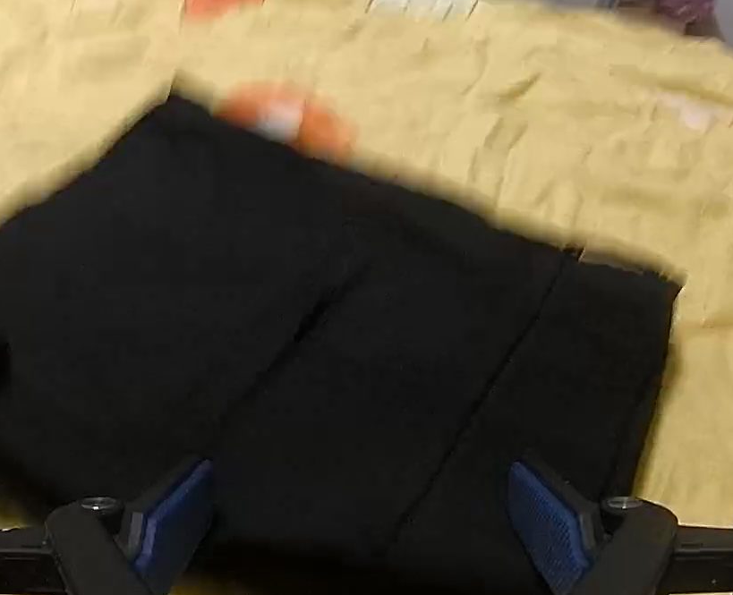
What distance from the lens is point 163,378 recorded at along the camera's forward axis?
193 millimetres

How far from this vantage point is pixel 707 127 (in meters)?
0.40

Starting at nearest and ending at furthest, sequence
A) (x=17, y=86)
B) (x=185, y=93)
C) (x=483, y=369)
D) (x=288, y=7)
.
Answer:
(x=483, y=369)
(x=185, y=93)
(x=17, y=86)
(x=288, y=7)

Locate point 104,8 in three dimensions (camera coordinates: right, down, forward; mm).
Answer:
(-250, -278, 564)

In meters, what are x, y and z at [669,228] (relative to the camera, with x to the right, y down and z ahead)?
(0.147, -0.034, 0.302)

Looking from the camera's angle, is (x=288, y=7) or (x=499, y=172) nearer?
(x=499, y=172)

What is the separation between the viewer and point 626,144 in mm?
370

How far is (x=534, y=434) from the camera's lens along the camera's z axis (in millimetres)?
176

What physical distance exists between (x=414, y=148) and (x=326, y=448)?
0.22 meters

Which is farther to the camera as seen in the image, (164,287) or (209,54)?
(209,54)

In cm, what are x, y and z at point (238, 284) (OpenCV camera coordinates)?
(-4.4, -0.4, 22.7)

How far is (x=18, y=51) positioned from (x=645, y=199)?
490mm

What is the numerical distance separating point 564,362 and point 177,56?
385 millimetres

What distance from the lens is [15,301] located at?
21.8 cm

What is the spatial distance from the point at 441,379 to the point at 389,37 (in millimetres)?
385

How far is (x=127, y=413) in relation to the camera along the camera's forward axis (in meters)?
0.18

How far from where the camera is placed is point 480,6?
1.910 feet

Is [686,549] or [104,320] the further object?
[104,320]

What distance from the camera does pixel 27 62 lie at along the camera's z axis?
0.46 m

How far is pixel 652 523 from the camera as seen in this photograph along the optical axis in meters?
0.09

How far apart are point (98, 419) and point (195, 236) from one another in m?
0.09

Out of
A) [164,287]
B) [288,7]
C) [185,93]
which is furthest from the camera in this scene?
[288,7]

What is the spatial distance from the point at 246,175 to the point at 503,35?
0.33 metres
